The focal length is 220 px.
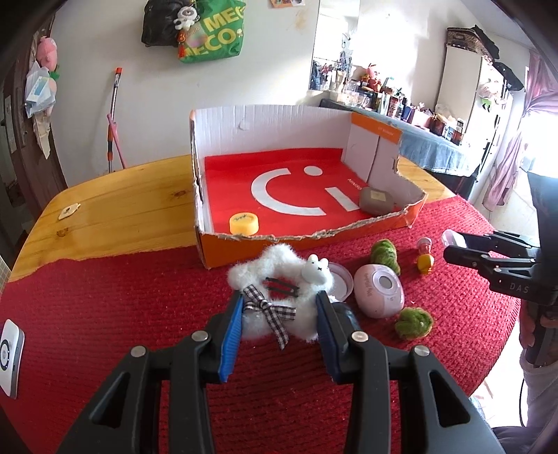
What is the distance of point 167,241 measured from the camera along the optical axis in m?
0.214

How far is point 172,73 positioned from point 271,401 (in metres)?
1.462

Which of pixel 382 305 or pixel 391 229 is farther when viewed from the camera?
pixel 391 229

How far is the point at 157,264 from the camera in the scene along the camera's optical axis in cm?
18.6

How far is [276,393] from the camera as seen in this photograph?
0.380 ft

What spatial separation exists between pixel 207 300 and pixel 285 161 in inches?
10.21

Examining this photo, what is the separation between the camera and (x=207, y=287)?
0.578 feet

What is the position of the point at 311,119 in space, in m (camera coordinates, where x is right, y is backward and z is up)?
(0.052, -0.295, 0.185)

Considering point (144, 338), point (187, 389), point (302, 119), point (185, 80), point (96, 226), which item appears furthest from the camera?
point (185, 80)

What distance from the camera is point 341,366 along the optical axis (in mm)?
66

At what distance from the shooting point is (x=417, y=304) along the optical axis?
0.168 m

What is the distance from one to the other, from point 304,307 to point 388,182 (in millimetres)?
264

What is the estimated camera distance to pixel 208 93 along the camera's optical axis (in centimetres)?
100.7

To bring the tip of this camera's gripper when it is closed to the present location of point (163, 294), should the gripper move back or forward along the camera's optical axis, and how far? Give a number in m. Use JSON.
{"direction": "forward", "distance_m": 0.033}

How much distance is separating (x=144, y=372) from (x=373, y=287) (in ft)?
0.527

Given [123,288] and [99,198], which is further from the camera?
[99,198]

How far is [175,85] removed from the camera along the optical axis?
921mm

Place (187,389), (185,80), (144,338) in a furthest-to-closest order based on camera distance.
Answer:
(185,80) → (144,338) → (187,389)

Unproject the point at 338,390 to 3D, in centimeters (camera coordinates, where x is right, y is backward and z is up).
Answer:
(4.2, -11.7, -10.7)

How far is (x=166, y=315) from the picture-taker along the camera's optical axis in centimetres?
15.0

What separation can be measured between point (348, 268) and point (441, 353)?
129 mm

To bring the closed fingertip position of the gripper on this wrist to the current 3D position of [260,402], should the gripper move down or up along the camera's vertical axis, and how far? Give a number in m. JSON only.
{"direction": "down", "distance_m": 0.075}

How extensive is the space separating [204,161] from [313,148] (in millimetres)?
180

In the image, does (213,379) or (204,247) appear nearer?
(213,379)

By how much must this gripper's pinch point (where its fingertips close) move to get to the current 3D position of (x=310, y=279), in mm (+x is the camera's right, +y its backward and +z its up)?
(19, 7, 10)

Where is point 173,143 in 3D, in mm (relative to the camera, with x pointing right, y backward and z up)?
(-682, -1159, 609)

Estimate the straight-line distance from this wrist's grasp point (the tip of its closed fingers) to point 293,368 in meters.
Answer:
0.059
